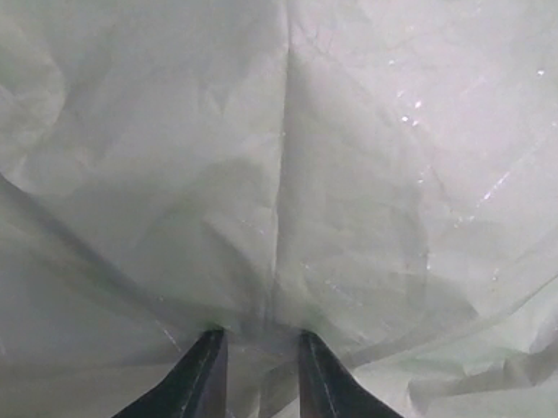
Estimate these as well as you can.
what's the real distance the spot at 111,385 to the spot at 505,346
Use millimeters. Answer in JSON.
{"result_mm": 98}

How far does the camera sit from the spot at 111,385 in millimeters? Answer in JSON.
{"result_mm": 146}

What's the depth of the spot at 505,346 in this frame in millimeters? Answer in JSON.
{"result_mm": 153}

